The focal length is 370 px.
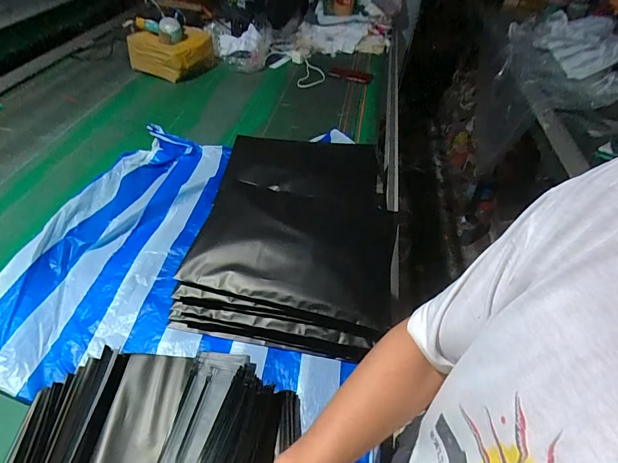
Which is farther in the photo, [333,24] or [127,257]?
[333,24]

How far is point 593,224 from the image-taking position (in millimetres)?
245

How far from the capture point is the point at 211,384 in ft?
1.75

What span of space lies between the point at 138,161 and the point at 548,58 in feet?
4.92

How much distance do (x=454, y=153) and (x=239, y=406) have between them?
2472 mm

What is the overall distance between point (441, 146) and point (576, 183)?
251.0 cm

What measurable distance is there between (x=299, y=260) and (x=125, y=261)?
0.35 meters

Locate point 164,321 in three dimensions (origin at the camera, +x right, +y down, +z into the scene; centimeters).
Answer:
(-25.1, 15.6, 62.8)

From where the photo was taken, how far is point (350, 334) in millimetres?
574

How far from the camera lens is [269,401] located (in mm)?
505

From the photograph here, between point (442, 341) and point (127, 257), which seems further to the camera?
point (127, 257)

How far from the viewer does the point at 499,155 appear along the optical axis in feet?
4.82

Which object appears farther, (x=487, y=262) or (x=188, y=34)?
(x=188, y=34)

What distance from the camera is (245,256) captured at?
60.1 centimetres

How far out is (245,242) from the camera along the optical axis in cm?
62.2

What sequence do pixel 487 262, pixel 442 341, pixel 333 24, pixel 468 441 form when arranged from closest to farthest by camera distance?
pixel 468 441 < pixel 487 262 < pixel 442 341 < pixel 333 24

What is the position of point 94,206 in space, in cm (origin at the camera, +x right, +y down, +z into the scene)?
(-45.2, -5.1, 75.8)

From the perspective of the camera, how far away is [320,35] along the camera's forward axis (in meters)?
1.48

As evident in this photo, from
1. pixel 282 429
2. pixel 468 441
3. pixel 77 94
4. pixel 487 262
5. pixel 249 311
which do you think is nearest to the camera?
pixel 468 441

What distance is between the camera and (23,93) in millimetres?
1071

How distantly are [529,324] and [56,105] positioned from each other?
130.1 centimetres

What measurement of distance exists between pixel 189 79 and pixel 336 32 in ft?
2.12

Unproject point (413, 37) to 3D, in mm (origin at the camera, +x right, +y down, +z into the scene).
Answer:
(596, -1115, 2119)
